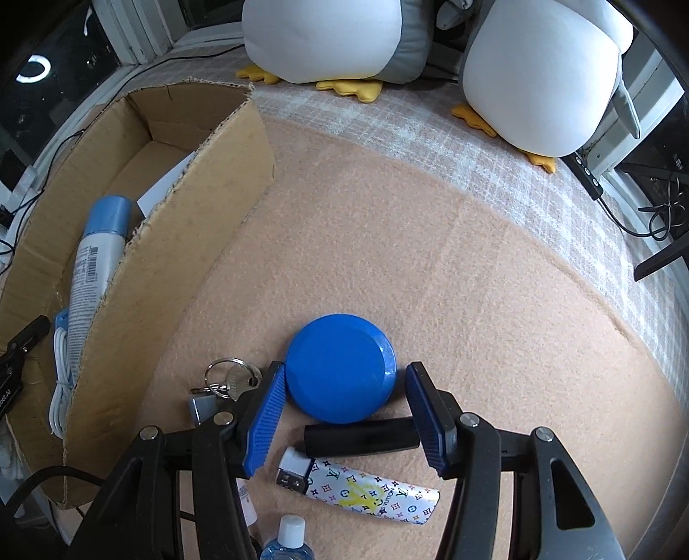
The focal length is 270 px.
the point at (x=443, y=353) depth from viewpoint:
12.7 centimetres
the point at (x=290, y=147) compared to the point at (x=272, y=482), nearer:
the point at (x=272, y=482)
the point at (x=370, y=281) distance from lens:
13.5 centimetres
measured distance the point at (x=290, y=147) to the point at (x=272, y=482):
20.2 centimetres
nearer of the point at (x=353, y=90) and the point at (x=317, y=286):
the point at (x=317, y=286)
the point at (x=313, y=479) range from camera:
10.2 centimetres
